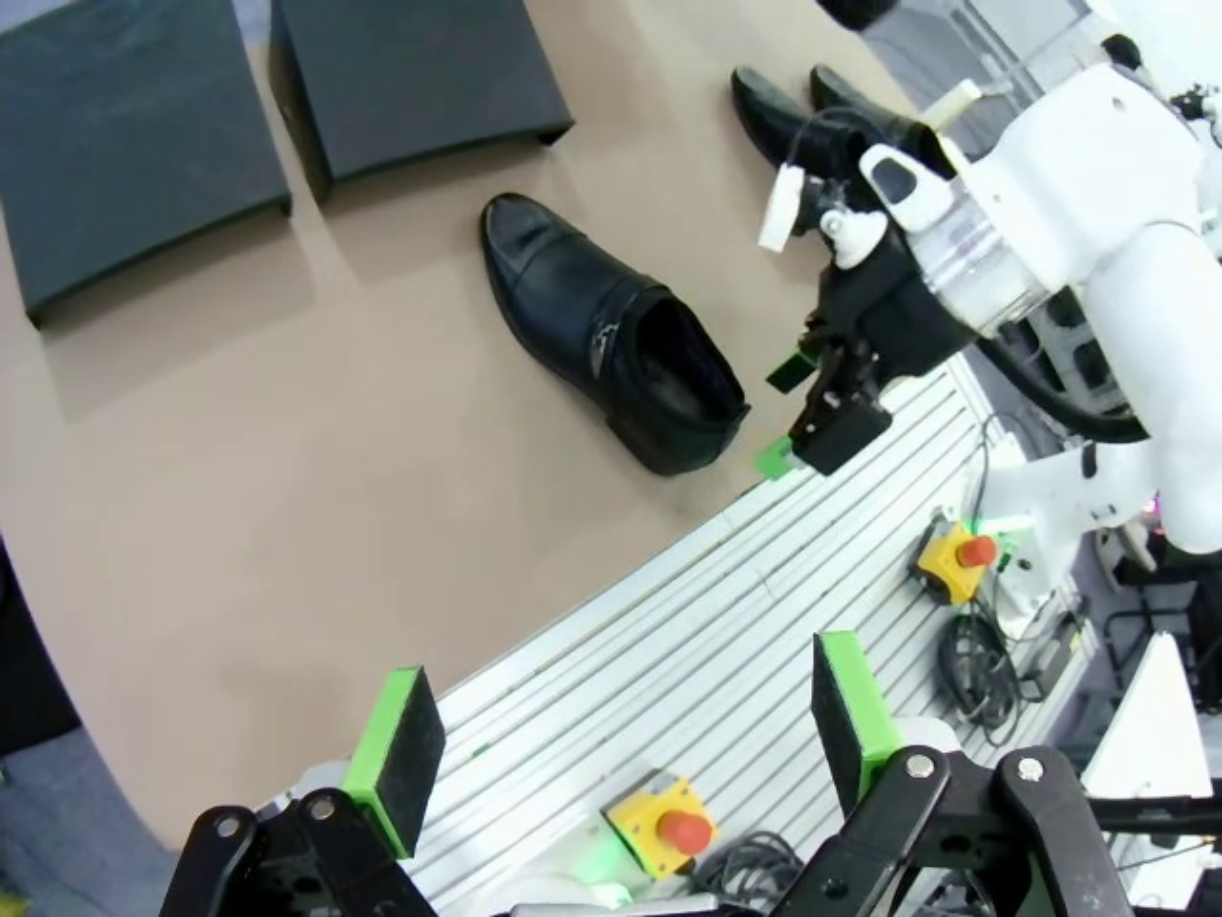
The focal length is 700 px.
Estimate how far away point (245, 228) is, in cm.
46.9
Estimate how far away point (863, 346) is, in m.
0.39
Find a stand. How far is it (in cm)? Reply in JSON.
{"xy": [136, 142], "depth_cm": 36.5}
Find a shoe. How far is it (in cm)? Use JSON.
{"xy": [611, 335], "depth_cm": 48.4}
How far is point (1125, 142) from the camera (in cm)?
26.5
